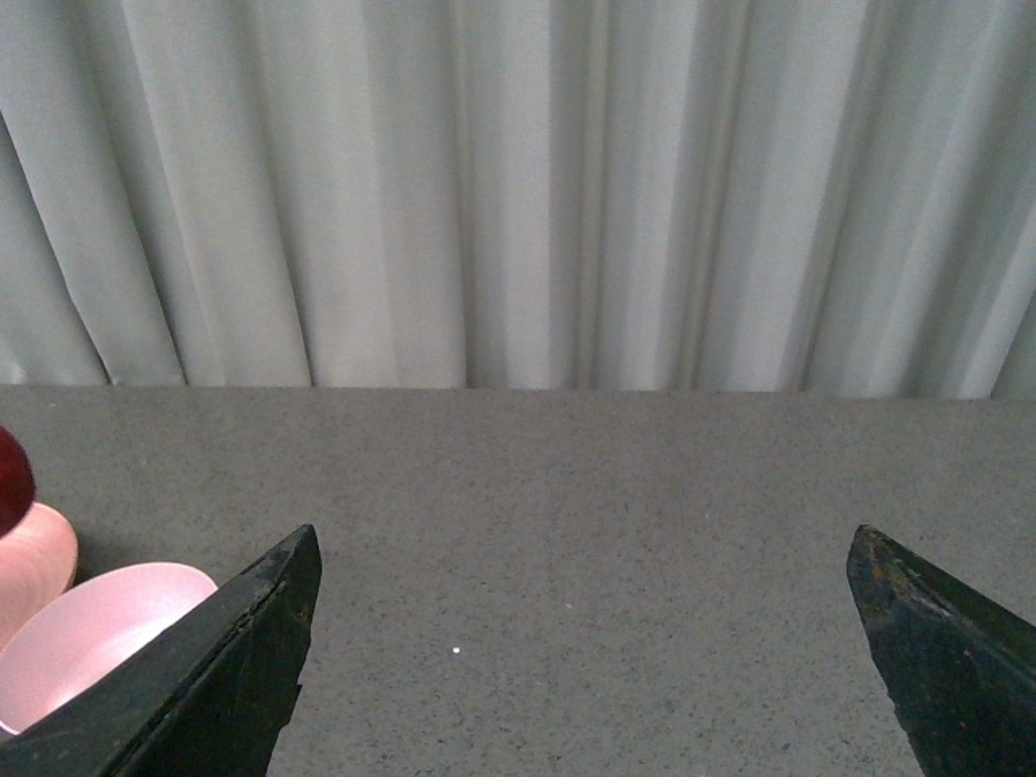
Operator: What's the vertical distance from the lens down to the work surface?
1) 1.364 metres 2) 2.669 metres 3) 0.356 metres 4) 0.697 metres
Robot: 3) 0.356 metres
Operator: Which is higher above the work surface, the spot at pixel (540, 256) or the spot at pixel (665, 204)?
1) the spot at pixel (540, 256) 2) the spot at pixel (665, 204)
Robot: 2) the spot at pixel (665, 204)
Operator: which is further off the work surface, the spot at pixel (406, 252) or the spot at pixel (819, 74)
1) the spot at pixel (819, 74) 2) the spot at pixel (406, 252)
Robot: 1) the spot at pixel (819, 74)
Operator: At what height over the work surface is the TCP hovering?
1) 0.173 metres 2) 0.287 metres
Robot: 2) 0.287 metres
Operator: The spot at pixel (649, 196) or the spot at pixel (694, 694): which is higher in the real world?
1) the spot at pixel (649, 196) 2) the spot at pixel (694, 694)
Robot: 1) the spot at pixel (649, 196)
